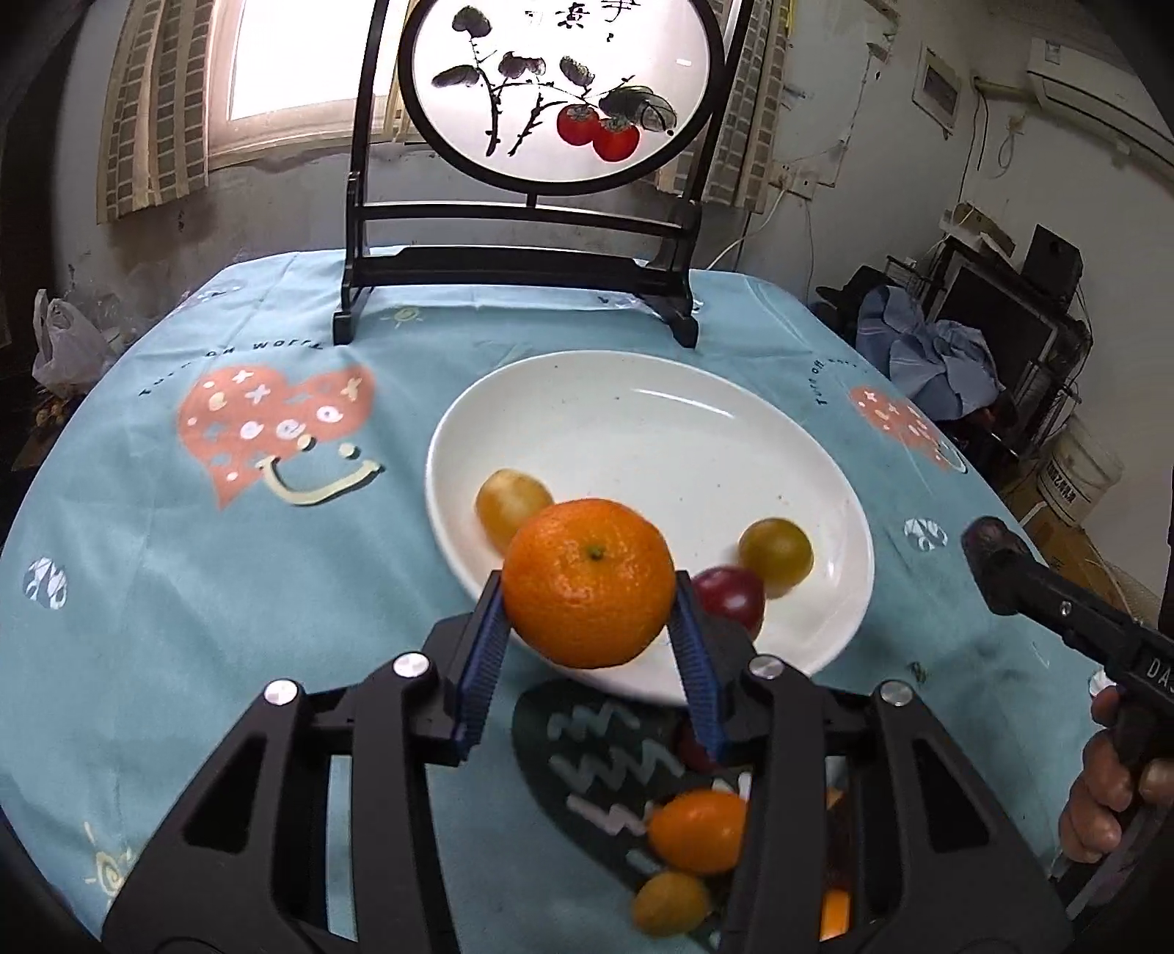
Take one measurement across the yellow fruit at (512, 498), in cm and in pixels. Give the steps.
Physical size ≈ 3.3 cm
Opposite edges: (483, 530), (532, 477)
Size in the image = sqrt((532 - 483)^2 + (530 - 477)^2) = 72 px
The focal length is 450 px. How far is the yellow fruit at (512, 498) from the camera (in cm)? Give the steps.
Depth = focal length * physical size / size in the image = 450 * 3.3 / 72 = 20.6 cm
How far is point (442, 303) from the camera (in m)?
0.424
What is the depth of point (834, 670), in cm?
19.7
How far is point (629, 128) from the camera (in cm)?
33.9
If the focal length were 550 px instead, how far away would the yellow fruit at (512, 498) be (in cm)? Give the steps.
Depth = focal length * physical size / size in the image = 550 * 3.3 / 72 = 25.2 cm
